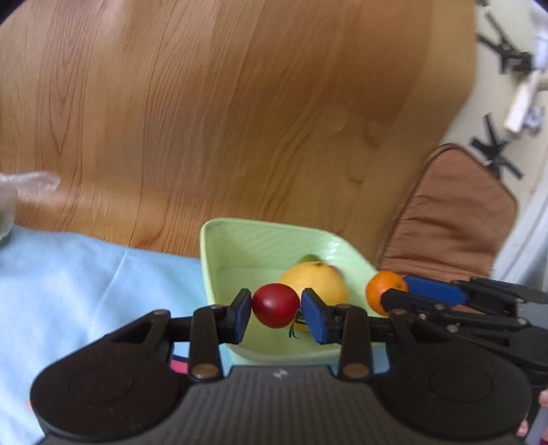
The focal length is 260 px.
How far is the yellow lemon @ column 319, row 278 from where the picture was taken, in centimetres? 20.2cm.
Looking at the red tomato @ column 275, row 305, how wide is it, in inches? 1.1in.
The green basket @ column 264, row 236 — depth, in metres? 0.273m.
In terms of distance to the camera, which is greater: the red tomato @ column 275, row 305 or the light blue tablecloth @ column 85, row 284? The light blue tablecloth.
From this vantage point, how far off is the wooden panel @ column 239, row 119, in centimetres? 23.6cm.
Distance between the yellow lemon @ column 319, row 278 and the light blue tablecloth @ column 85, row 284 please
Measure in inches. 8.2in.
